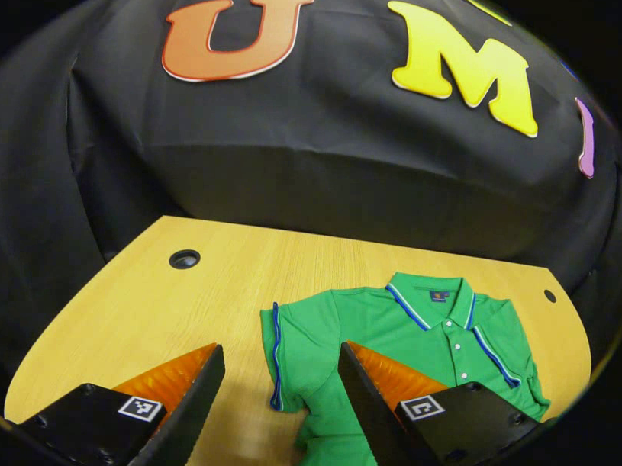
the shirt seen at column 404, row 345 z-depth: 25.3 centimetres
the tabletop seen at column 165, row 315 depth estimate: 24.9 centimetres
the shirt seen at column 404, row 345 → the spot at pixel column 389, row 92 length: 43.1 centimetres
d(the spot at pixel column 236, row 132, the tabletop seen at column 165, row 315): 35.0 centimetres
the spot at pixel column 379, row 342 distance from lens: 25.8 centimetres
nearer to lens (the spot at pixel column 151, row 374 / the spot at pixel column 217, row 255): The spot at pixel column 151, row 374
